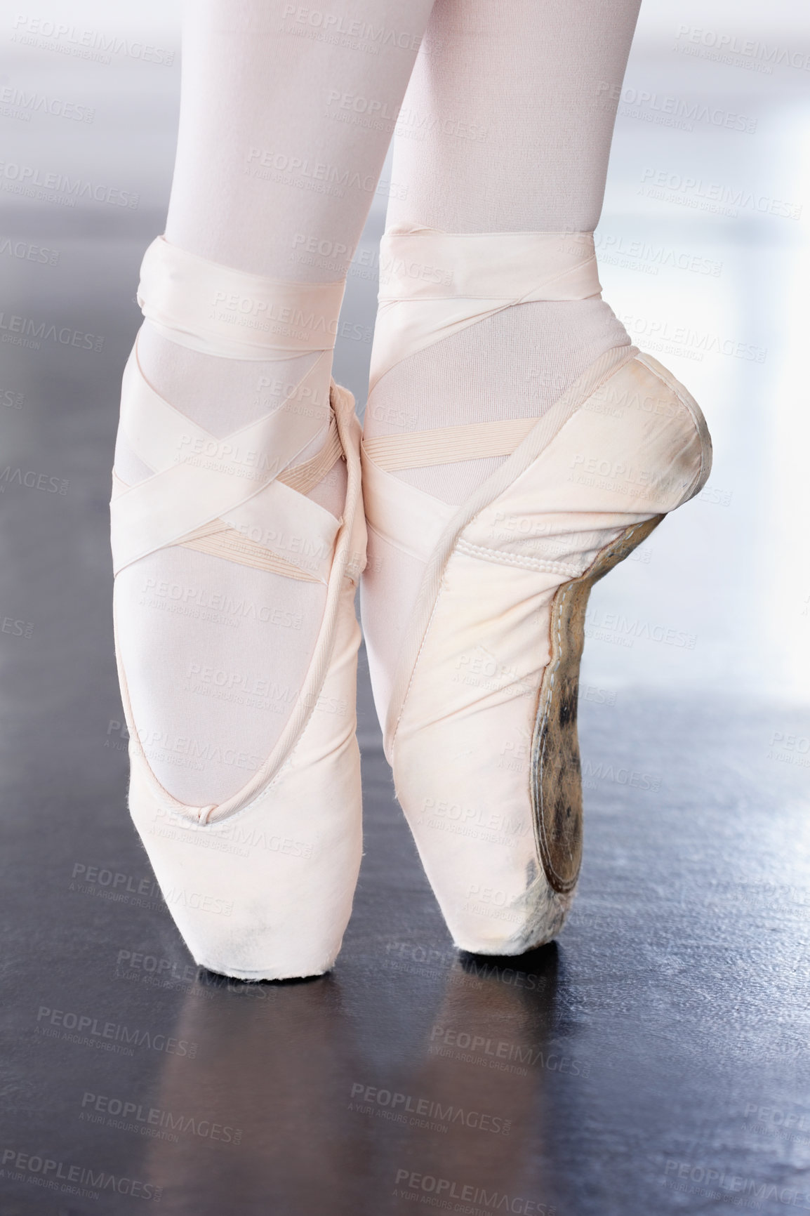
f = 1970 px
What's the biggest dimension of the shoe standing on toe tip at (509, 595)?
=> 27.4 cm
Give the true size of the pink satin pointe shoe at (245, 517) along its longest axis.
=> 26.0 cm
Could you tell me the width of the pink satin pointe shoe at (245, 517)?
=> 8.8 cm
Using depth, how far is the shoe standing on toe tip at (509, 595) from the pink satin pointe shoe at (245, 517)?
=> 10.8 cm
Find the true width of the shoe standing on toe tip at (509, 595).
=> 8.4 cm
